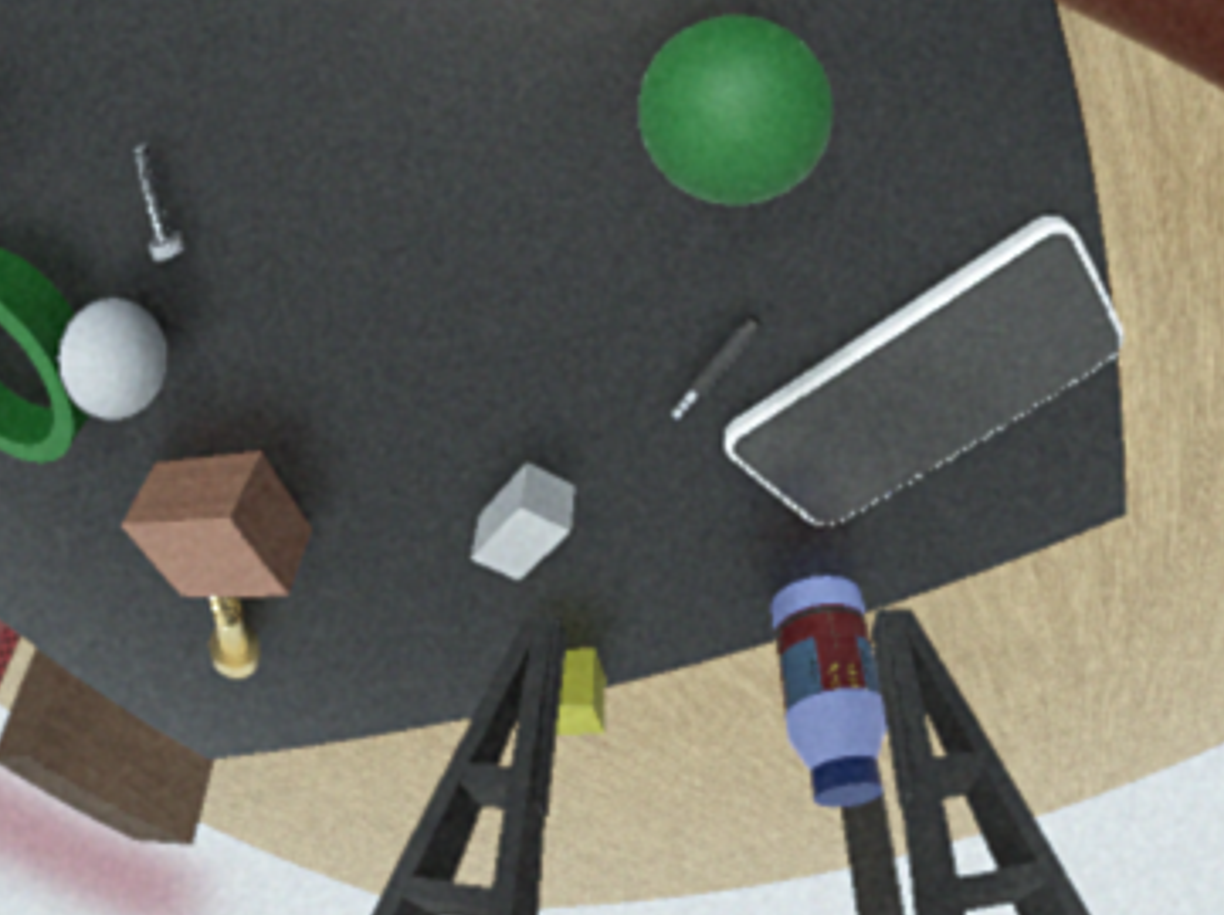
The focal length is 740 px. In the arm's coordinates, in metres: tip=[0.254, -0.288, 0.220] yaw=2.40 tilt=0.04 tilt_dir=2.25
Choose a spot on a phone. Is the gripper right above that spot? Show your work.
Phone: at (934, 377)
Going straight down, the gripper lands at: (690, 217)
Gap right in the image ≈ 0.082 m
Gap up in the image ≈ -0.059 m
Image right, in the arm's axes = (cos(yaw), sin(yaw)) = (cos(2.40), sin(2.40)) = (-0.737, 0.675)
Image up, in the arm's axes = (-sin(yaw), cos(yaw)) = (-0.675, -0.737)
Move = gap right × image right + gap up × image up = 0.082 × (-0.737, 0.675) + (-0.059) × (-0.675, -0.737) = (-0.021, 0.099) m
New position = tip + move = (0.254, -0.288) + (-0.021, 0.099) = (0.233, -0.189) m
Distance to move = √((-0.021)² + 0.099²) = 0.101 m
Lined up (within 0.02 m)? 0.101 ≥ 0.02, so no
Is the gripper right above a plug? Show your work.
Plug: at (720, 364)
Going straight down, the gripper lands at: (690, 217)
Gap right in the image ≈ 0.008 m
Gap up in the image ≈ -0.051 m
Image right, in the arm's axes = (cos(yaw), sin(yaw)) = (cos(2.40), sin(2.40)) = (-0.737, 0.675)
Image up, in the arm's axes = (-sin(yaw), cos(yaw)) = (-0.675, -0.737)
Move = gap right × image right + gap up × image up = 0.008 × (-0.737, 0.675) + (-0.051) × (-0.675, -0.737) = (0.029, 0.043) m
New position = tip + move = (0.254, -0.288) + (0.029, 0.043) = (0.283, -0.245) m
Distance to move = √(0.029² + 0.043²) = 0.052 m
Lined up (within 0.02 m)? 0.052 ≥ 0.02, so no
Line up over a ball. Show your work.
Ball: at (734, 110)
Going straight down, the gripper lands at: (690, 217)
Gap right in the image ≈ 0.009 m
Gap up in the image ≈ 0.048 m
Image right, in the arm's axes = (cos(yaw), sin(yaw)) = (cos(2.40), sin(2.40)) = (-0.737, 0.675)
Image up, in the arm's axes = (-sin(yaw), cos(yaw)) = (-0.675, -0.737)
Move = gap right × image right + gap up × image up = 0.009 × (-0.737, 0.675) + 0.048 × (-0.675, -0.737) = (-0.039, -0.029) m
New position = tip + move = (0.254, -0.288) + (-0.039, -0.029) = (0.215, -0.317) m
Distance to move = √((-0.039)² + (-0.029)²) = 0.049 m
Already lined up (within 0.02 m)? 0.049 ≥ 0.02, so no
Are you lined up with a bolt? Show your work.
Bolt: at (167, 235)
Going straight down, the gripper lands at: (690, 217)
Gap right in the image ≈ -0.173 m
Gap up in the image ≈ 0.016 m (as if seen from straight overhead; perspective puts the point's pixel below the landing spot)
Image right, in the arm's axes = (cos(yaw), sin(yaw)) = (cos(2.40), sin(2.40)) = (-0.737, 0.675)
Image up, in the arm's axes = (-sin(yaw), cos(yaw)) = (-0.675, -0.737)
Move = gap right × image right + gap up × image up = -0.173 × (-0.737, 0.675) + 0.016 × (-0.675, -0.737) = (0.117, -0.129) m
New position = tip + move = (0.254, -0.288) + (0.117, -0.129) = (0.371, -0.417) m
Distance to move = √(0.117² + (-0.129)²) = 0.174 m
Lined up (within 0.02 m)? 0.174 ≥ 0.02, so no
